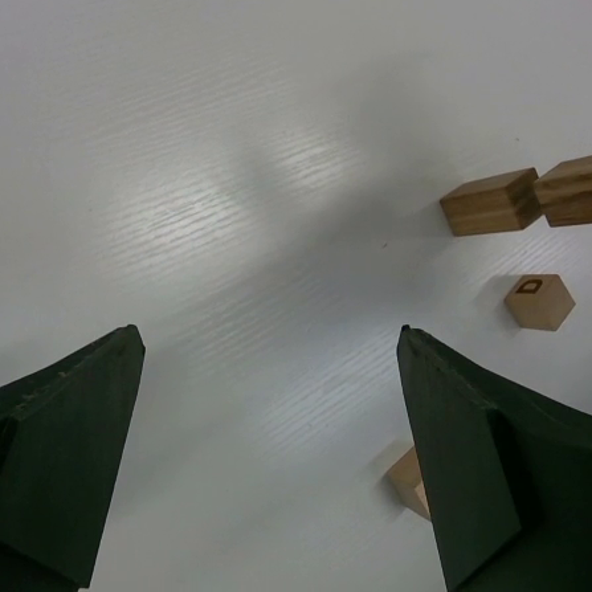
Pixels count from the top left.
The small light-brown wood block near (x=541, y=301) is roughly 4.1 centimeters across.
